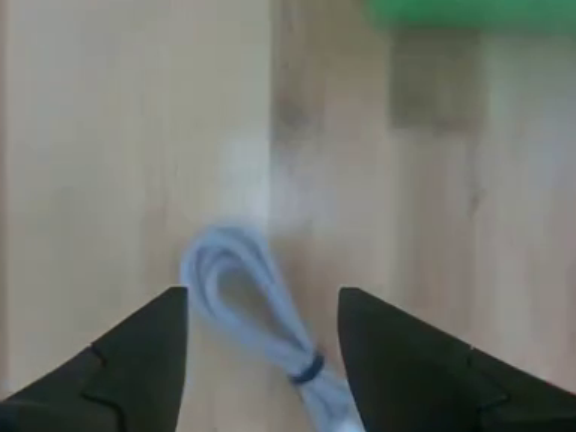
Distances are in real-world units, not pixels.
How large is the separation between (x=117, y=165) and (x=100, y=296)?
44 millimetres

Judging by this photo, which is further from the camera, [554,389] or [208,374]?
[208,374]

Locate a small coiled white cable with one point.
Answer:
(264, 308)

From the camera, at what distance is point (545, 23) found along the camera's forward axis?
0.179 m

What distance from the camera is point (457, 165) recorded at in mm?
189

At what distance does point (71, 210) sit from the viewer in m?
0.153

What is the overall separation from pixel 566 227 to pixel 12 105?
0.206m

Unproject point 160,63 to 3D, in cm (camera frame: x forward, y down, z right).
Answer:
(16.0, -5.2, -4.3)

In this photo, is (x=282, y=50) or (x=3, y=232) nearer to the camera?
(x=3, y=232)

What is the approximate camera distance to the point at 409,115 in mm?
184

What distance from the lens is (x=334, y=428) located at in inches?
6.35

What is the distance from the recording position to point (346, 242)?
0.584 ft

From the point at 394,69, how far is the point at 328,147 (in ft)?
0.124

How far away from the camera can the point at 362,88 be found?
0.180m

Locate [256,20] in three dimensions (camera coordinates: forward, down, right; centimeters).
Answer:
(16.9, -6.8, -1.1)

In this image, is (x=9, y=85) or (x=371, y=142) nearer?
(x=9, y=85)

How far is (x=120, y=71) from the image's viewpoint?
0.157 metres

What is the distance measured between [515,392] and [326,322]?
0.113 meters
